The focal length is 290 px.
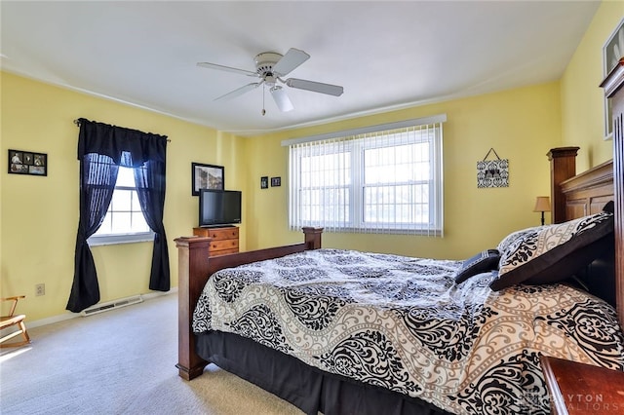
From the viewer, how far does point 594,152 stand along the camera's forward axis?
86.8 inches

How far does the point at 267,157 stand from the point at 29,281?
11.5 ft

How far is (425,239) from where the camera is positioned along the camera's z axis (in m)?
3.74

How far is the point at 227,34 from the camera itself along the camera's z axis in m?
2.25

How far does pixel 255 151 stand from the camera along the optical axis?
5344 mm

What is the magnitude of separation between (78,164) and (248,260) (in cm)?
253

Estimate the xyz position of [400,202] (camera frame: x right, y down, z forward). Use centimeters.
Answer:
(120, -7, 392)

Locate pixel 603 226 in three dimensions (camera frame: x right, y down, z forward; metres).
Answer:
(1.05, 0.07, 1.03)

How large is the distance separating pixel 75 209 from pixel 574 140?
5.22 meters

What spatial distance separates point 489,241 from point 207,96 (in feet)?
12.5

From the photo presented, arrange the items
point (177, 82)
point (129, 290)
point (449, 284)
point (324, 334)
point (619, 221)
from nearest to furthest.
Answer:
1. point (619, 221)
2. point (324, 334)
3. point (449, 284)
4. point (177, 82)
5. point (129, 290)

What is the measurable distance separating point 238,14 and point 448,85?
2349mm

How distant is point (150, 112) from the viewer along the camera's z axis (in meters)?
4.00

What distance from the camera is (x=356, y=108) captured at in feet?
13.0

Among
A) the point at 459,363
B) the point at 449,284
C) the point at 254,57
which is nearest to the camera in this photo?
the point at 459,363

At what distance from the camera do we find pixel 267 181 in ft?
17.0

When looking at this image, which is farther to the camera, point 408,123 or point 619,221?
point 408,123

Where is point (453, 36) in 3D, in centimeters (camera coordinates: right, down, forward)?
(113, -137, 230)

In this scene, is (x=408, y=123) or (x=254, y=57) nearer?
(x=254, y=57)

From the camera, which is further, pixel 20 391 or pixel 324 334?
pixel 20 391

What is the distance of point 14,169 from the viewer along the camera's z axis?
2873mm

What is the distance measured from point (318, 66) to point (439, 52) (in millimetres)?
1083

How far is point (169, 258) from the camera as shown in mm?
4156
